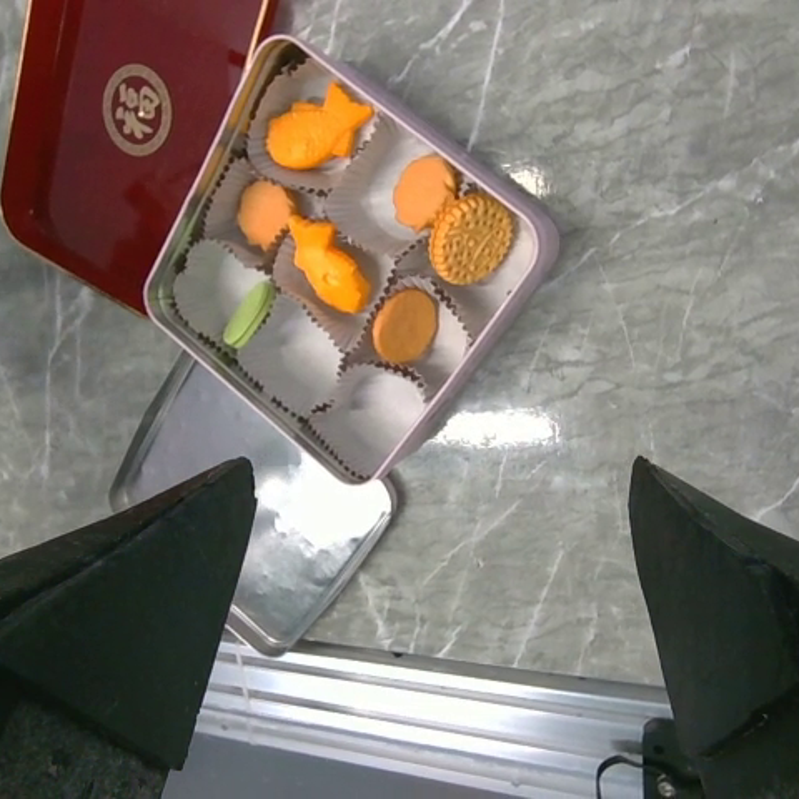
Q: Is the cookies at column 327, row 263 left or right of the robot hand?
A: left
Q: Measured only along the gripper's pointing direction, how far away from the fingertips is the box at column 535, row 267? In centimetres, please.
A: 17.1
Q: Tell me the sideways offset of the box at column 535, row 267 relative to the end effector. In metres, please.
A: 0.041 right
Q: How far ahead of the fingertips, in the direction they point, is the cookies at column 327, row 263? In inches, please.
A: 8.3
